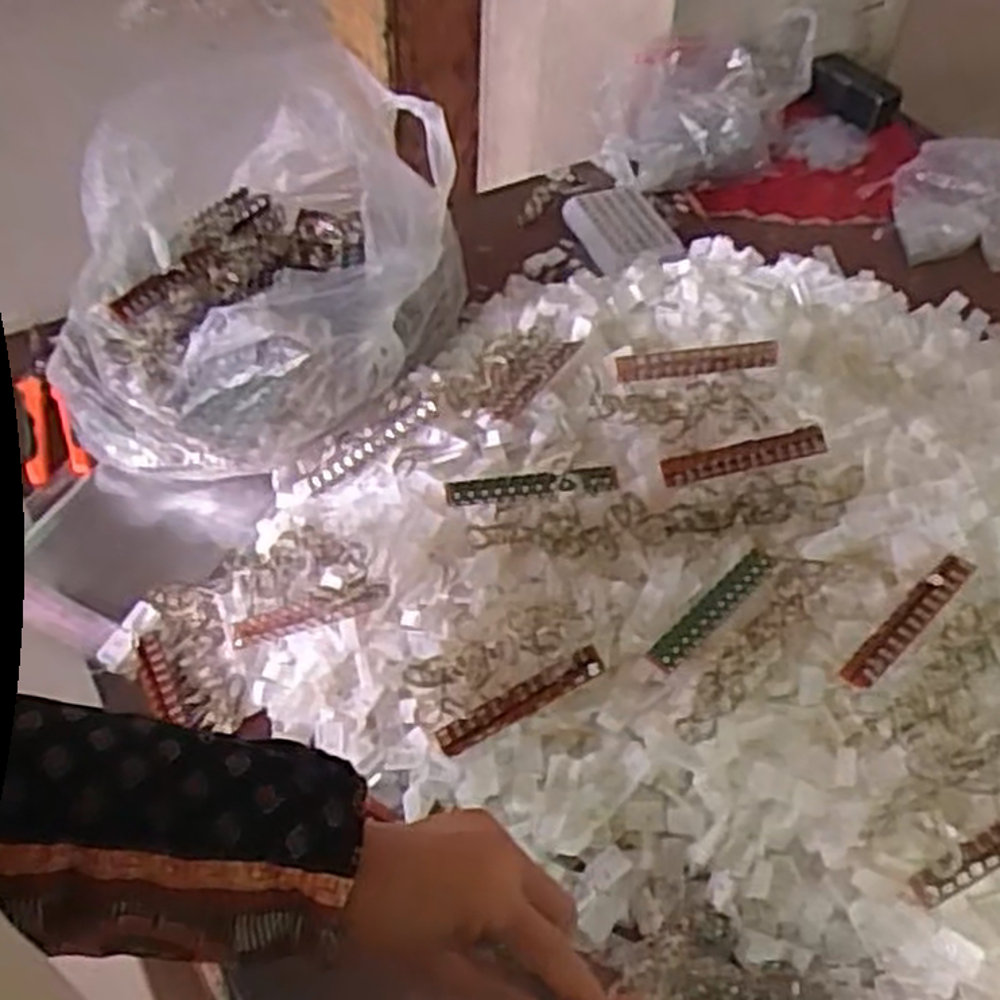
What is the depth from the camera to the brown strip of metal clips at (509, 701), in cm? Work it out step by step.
Edges: (439, 746), (600, 657)
Physical size across the line of sight ≈ 12.6 cm
Size in the image = √((600 - 439)² + (746 - 657)²) = 184 px
Focal length ≈ 1020 px
Depth = focal length × physical size / size in the image = 1020 × 12.6 / 184 = 69.8 cm
